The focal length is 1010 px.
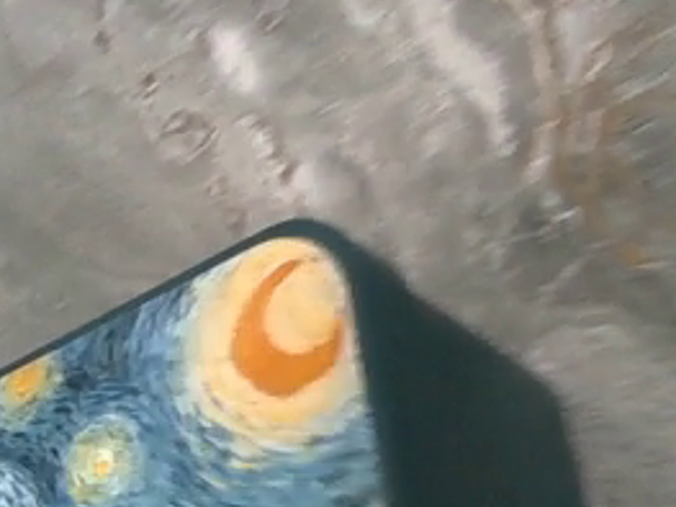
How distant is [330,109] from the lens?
26.3 cm

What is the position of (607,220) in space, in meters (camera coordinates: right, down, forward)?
(0.056, -0.007, 0.204)

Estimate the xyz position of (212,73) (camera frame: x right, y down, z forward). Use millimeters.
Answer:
(-36, -52, 296)

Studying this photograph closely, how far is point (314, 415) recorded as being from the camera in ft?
0.436

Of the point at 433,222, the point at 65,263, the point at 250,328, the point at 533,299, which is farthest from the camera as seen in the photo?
the point at 65,263

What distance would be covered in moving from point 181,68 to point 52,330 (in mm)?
86

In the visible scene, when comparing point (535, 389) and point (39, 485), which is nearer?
point (39, 485)

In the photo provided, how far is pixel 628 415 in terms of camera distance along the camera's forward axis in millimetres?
186

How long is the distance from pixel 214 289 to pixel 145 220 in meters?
0.143

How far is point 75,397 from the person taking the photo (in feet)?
0.530

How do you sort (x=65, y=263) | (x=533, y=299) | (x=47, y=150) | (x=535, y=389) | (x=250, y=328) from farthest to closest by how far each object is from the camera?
1. (x=47, y=150)
2. (x=65, y=263)
3. (x=533, y=299)
4. (x=535, y=389)
5. (x=250, y=328)

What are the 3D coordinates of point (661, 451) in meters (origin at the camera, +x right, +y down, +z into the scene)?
(0.060, 0.037, 0.180)

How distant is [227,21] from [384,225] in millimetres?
98

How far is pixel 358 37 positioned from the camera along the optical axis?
267 mm

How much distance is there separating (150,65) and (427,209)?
123 mm

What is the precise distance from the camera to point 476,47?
0.793 ft

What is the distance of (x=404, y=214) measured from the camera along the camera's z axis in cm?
23.6

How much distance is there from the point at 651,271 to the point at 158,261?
0.460 ft

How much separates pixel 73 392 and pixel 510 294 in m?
0.093

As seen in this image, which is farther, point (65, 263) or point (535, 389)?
point (65, 263)

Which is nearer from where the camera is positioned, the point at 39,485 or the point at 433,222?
the point at 39,485

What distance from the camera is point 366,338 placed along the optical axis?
0.133 meters

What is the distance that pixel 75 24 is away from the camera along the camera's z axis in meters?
0.348
